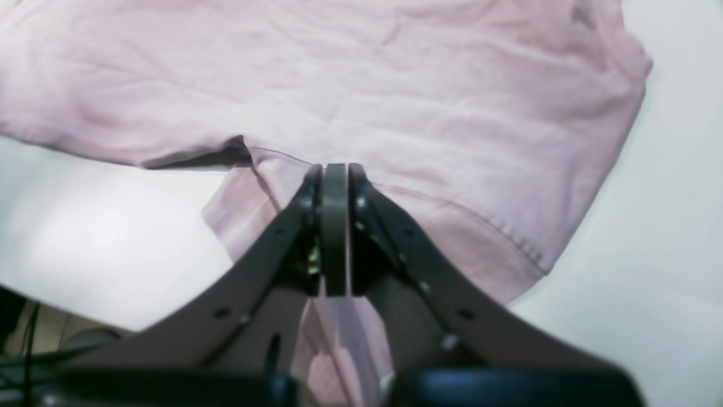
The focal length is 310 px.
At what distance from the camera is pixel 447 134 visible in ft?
0.777

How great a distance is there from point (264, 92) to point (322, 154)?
8.3 cm

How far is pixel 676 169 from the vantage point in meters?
0.216

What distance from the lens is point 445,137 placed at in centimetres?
23.6

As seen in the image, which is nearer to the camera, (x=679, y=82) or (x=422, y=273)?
(x=422, y=273)

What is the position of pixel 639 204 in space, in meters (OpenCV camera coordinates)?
(0.190, 0.001, 0.210)

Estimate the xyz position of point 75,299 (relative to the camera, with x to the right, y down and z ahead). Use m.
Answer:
(-0.201, 0.067, 0.214)

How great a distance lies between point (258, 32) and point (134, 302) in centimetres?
24.8

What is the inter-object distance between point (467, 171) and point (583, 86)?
11.7cm

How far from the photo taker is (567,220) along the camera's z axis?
0.211 m

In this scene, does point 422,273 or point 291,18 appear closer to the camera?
point 422,273

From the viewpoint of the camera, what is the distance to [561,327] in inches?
7.64

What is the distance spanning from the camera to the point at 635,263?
0.203 m

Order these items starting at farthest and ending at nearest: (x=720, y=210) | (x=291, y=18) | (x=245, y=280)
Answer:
(x=291, y=18)
(x=720, y=210)
(x=245, y=280)

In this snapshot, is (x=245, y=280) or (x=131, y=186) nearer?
(x=245, y=280)

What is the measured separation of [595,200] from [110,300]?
1.139ft

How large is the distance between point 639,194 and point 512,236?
98 millimetres

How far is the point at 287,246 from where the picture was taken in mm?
78

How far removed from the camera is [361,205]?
0.093m

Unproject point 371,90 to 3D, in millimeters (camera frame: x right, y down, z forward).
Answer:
(8, -93, 255)

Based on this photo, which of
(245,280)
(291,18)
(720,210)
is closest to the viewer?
(245,280)

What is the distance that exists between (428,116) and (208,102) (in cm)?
18.7

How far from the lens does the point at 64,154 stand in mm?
251
